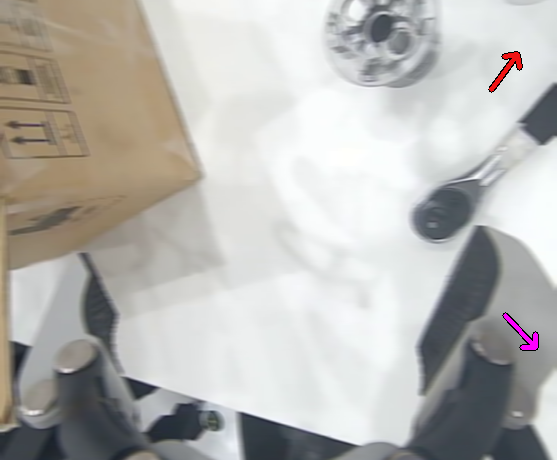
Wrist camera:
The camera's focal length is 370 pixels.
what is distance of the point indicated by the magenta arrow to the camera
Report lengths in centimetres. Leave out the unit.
7.8

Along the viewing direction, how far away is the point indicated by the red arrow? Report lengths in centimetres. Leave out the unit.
18.9

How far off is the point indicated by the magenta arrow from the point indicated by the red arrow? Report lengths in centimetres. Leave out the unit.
18.2

